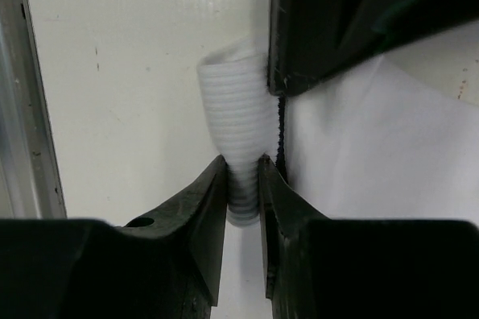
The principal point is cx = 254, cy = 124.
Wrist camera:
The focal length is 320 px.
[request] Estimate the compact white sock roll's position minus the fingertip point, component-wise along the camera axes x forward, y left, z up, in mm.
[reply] [-22, 0, 24]
